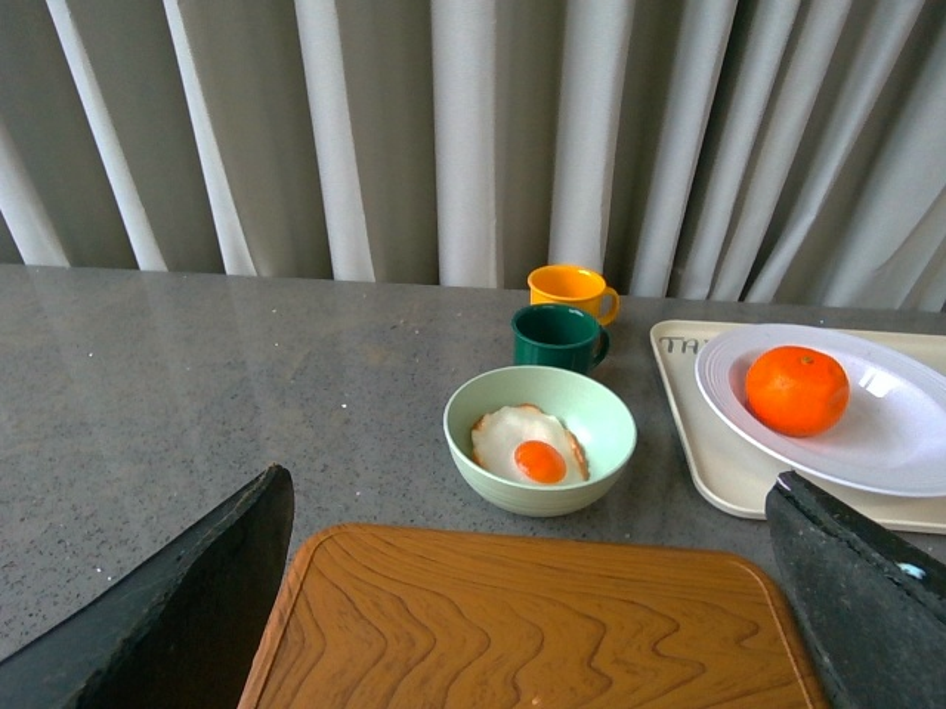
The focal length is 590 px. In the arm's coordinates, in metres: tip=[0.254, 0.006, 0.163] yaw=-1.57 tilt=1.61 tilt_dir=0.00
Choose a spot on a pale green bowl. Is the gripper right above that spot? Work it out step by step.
Pale green bowl: at (593, 412)
Going straight down, the gripper lands: below the image
Offset right in the image ≈ 0.086 m
Offset up in the image ≈ 0.291 m
Image right, in the arm's axes = (cos(yaw), sin(yaw)) = (cos(-1.57), sin(-1.57)) = (0.001, -1.000)
Image up, in the arm's axes = (-sin(yaw), cos(yaw)) = (1.000, 0.001)
Move = offset right · image right + offset up · image up = 0.086 · (0.001, -1.000) + 0.291 · (1.000, 0.001) = (0.291, -0.086) m
New position = tip + move = (0.254, 0.006) + (0.291, -0.086) = (0.545, -0.080) m
Length of the move = √(0.291² + (-0.086)²) = 0.303 m
Lined up (within 0.02 m)? 0.303 ≥ 0.02, so no
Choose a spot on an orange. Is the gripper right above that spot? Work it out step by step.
Orange: at (795, 384)
Going straight down, the gripper lands: below the image
Offset right in the image ≈ 0.240 m
Offset up in the image ≈ 0.304 m
Image right, in the arm's axes = (cos(yaw), sin(yaw)) = (cos(-1.57), sin(-1.57)) = (0.001, -1.000)
Image up, in the arm's axes = (-sin(yaw), cos(yaw)) = (1.000, 0.001)
Move = offset right · image right + offset up · image up = 0.240 · (0.001, -1.000) + 0.304 · (1.000, 0.001) = (0.304, -0.240) m
New position = tip + move = (0.254, 0.006) + (0.304, -0.240) = (0.558, -0.234) m
Length of the move = √(0.304² + (-0.240)²) = 0.387 m
Lined up (within 0.02 m)? 0.387 ≥ 0.02, so no
